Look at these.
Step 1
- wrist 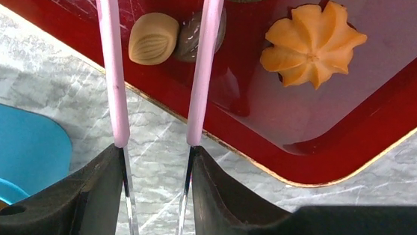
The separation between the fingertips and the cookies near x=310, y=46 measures 3.3 in.
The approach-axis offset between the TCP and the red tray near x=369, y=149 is 0.5 in.
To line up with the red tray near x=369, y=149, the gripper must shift right.
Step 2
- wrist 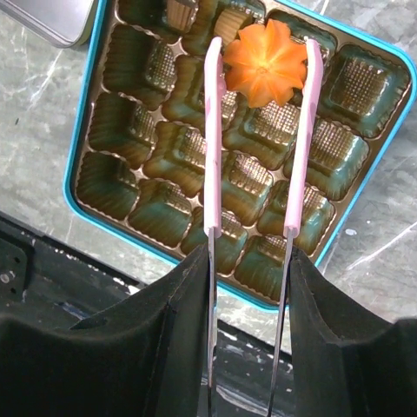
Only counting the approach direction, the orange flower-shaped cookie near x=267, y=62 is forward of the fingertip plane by 3.3 in.
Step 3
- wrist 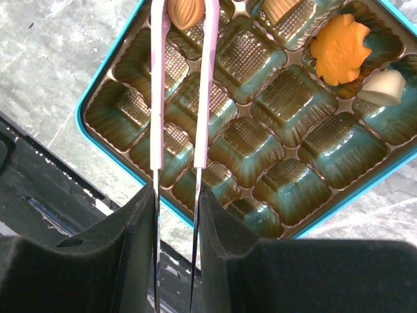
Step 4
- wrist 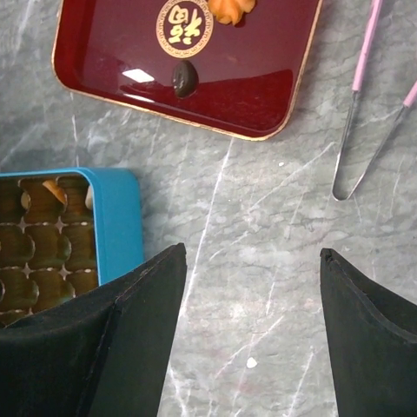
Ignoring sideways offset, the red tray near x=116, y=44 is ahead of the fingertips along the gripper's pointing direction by 10.3 in.
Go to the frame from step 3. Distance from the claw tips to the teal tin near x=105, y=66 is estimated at 4.0 in.
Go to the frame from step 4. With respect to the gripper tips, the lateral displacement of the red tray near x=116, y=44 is 5.3 in to the left.
